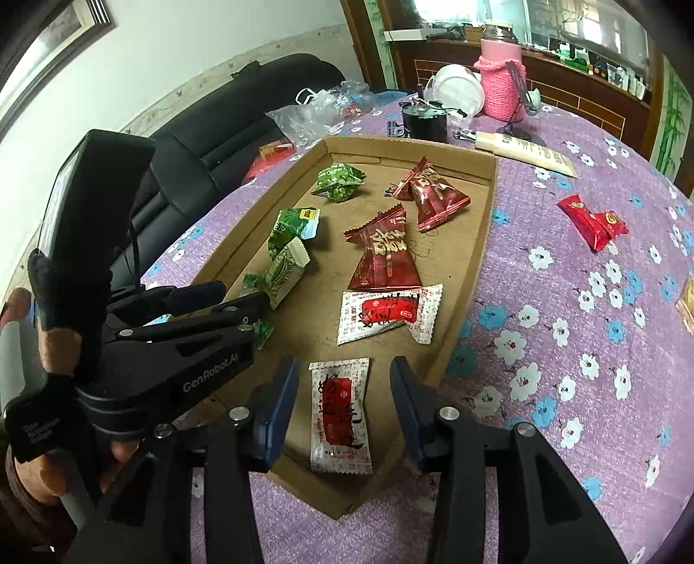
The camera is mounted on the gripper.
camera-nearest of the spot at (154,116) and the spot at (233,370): spot at (233,370)
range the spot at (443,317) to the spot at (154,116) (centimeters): 134.3
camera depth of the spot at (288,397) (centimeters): 9.2
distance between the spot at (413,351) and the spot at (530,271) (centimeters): 11.6
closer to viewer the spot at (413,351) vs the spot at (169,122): spot at (413,351)
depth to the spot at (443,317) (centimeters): 17.0
